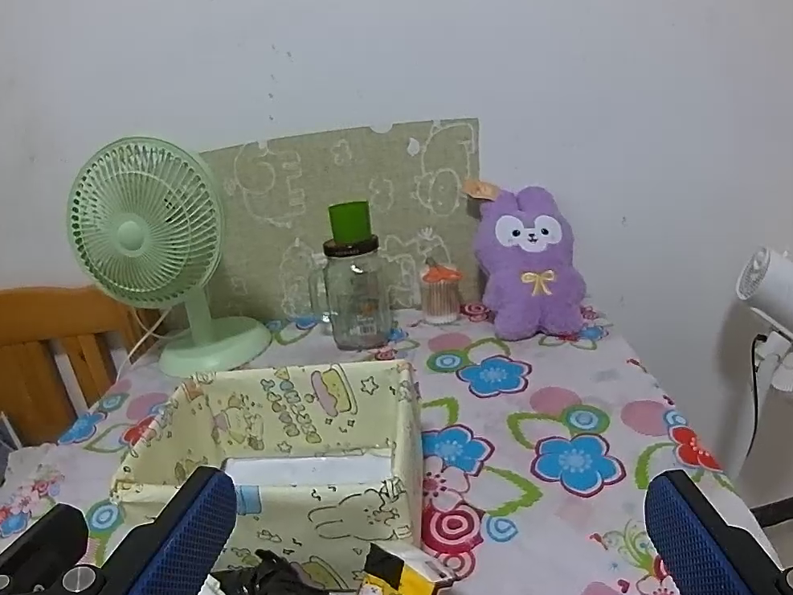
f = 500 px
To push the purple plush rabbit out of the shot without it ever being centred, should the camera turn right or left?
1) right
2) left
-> 2) left
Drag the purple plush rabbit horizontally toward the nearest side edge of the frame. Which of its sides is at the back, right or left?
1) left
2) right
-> 1) left
